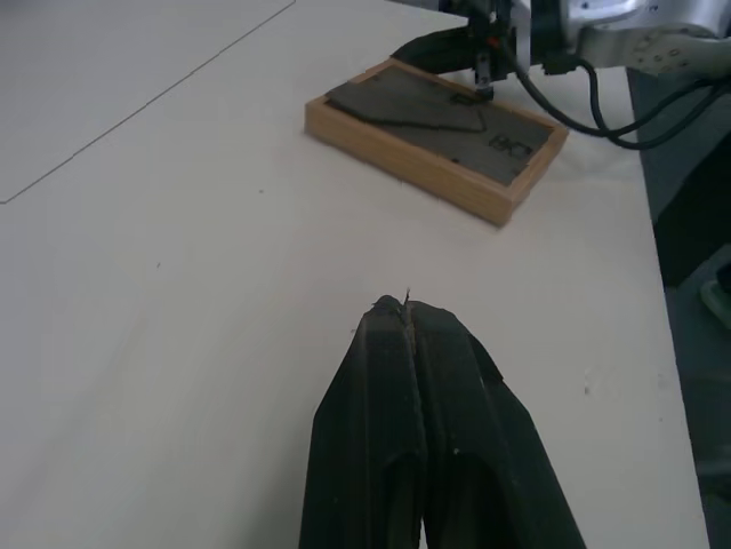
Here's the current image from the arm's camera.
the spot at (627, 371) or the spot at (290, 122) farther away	The spot at (290, 122).
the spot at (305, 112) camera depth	33 cm.
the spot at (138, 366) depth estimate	20 cm.
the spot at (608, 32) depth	32 cm.
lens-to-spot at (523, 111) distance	34 cm.
